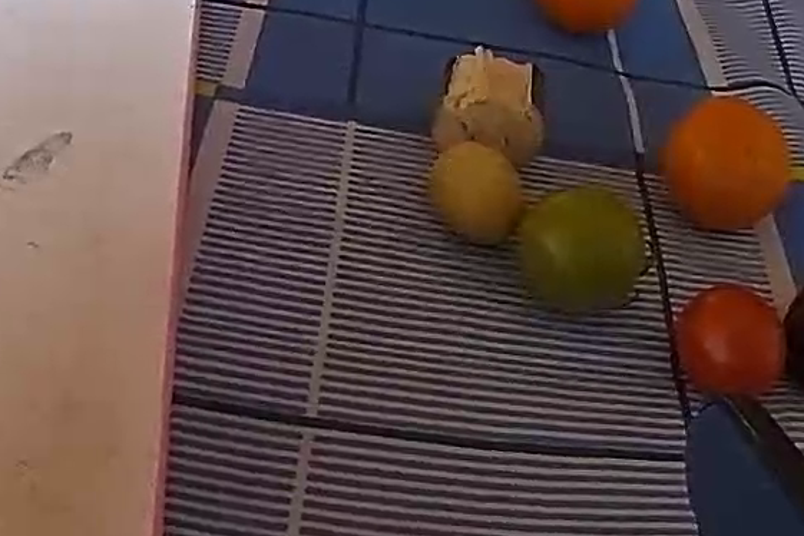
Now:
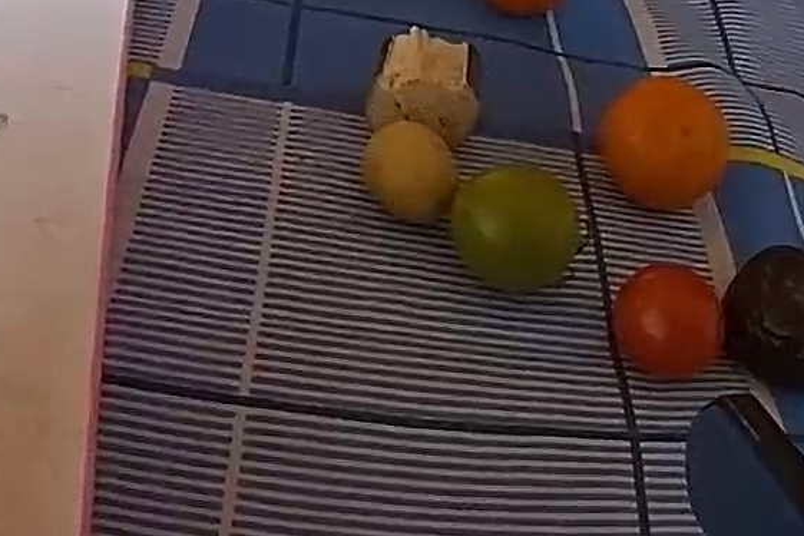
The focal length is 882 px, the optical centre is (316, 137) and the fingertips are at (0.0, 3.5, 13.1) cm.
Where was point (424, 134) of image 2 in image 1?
[490, 154]
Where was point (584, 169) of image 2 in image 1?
[646, 190]
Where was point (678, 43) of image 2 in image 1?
[737, 63]
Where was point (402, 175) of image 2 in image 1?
[467, 196]
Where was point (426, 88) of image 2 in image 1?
[492, 108]
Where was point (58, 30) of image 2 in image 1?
[118, 48]
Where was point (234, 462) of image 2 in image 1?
[301, 483]
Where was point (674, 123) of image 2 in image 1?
[735, 144]
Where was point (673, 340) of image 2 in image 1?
[735, 362]
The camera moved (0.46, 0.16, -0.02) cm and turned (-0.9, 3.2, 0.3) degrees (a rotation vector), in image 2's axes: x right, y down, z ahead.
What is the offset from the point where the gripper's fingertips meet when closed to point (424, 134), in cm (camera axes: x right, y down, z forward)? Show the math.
Same point in image 1: (490, 154)
Lens distortion: too large to triangulate
Depth by eye ~ 23.5 cm
Right of the camera = (x - centre x) * depth / focal length = (424 - 316) * 23.5 / 882 = 2.9 cm
Down from the camera = (y - centre y) * depth / focal length = (134 - 137) * 23.5 / 882 = -0.1 cm
Offset = (right, down, depth) - fingertips = (2.9, -0.1, 23.5) - (0.0, 3.5, 13.1) = (2.9, -3.6, 10.4) cm
If I closed now, would that point be between the fingertips? no
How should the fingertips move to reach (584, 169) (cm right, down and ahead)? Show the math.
Same point in image 1: (646, 190)
Lens distortion: too large to triangulate
Depth by eye ~ 26.7 cm
Right of the camera ~ 8.4 cm
Down from the camera ~ 1.0 cm
Offset = (right, down, depth) - fingertips = (8.4, 1.0, 26.7) - (0.0, 3.5, 13.1) = (8.4, -2.5, 13.6) cm
If I closed now, would that point be between the fingertips? no
